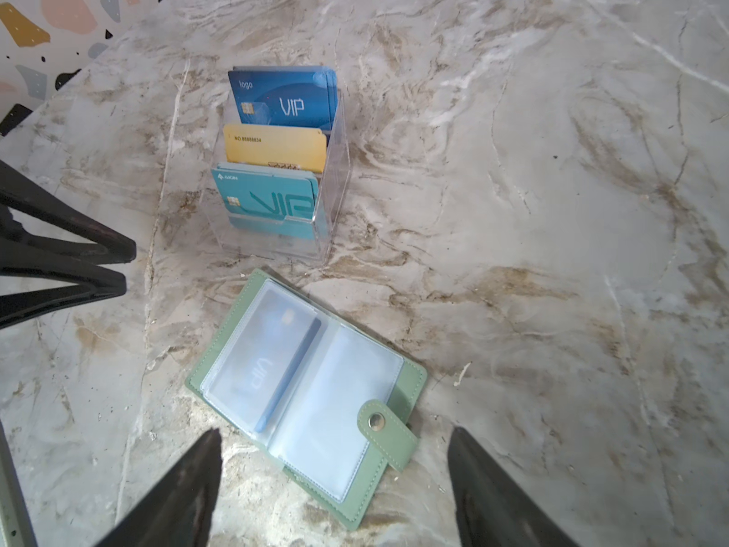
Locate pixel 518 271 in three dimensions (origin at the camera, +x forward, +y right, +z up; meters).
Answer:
(0.237, 0.111, 0.001)

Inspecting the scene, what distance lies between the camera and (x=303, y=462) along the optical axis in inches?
8.00

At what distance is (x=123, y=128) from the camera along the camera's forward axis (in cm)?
34.8

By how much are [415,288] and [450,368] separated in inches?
2.29

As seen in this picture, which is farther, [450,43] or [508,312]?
[450,43]

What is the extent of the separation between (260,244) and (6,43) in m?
0.51

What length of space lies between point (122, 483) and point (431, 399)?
0.24 meters

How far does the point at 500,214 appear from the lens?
0.25 m

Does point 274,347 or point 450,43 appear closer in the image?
point 274,347

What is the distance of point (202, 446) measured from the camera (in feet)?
0.26

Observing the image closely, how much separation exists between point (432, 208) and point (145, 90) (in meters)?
0.39

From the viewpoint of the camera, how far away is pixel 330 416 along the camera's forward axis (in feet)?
0.69

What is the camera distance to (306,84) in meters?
0.23

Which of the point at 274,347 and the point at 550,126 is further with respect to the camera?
the point at 550,126

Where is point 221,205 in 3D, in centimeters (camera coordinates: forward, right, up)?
(28.8, -14.1, 6.3)

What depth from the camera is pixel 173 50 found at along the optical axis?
15.13 inches

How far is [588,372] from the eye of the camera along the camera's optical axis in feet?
0.69

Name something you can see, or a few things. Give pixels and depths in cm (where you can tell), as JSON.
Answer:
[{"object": "clear stand", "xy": [337, 157]}, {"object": "teal card", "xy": [268, 198], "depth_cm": 23.9}, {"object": "grey table", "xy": [567, 284], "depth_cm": 23.0}, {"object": "blue card", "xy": [283, 100], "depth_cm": 24.0}, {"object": "card holder", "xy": [399, 437], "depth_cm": 19.1}, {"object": "tan-gold card", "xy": [277, 146], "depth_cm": 23.6}]
